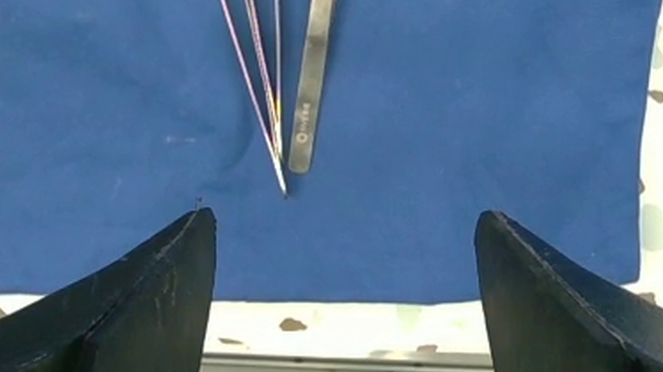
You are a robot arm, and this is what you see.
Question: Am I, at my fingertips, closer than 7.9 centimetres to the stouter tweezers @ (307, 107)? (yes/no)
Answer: no

